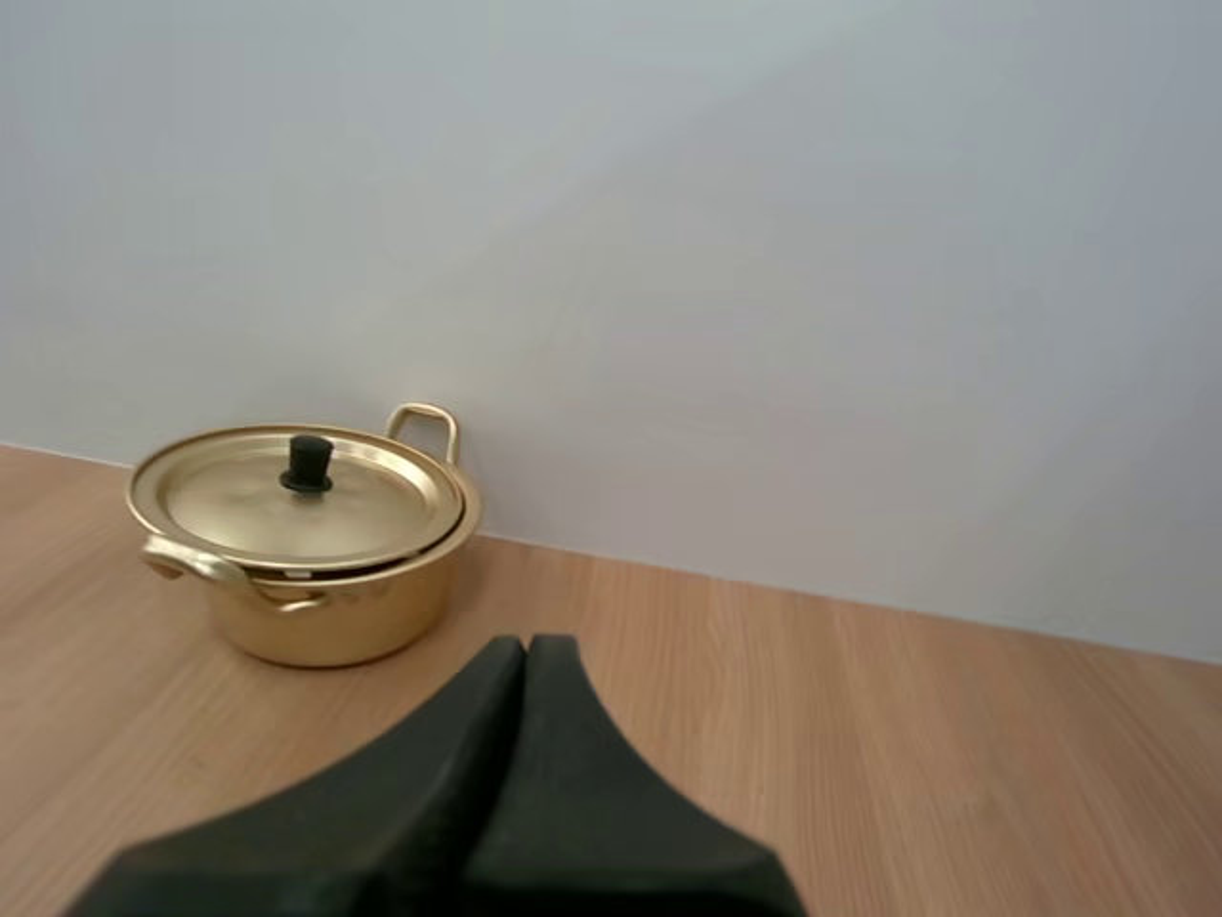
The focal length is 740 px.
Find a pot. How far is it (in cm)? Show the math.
Position in the image: (319, 535)
Endpoints: (150, 566), (477, 520)
Span in pixels = √((477 − 150)² + (566 − 520)²) = 330 px
Physical span ≈ 15.6 cm
Depth = focal length × physical span ÷ span in pixels = 740 × 15.6 ÷ 330 = 35.0 cm
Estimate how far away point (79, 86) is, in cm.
43.9
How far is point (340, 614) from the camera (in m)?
0.36
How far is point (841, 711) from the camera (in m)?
0.41
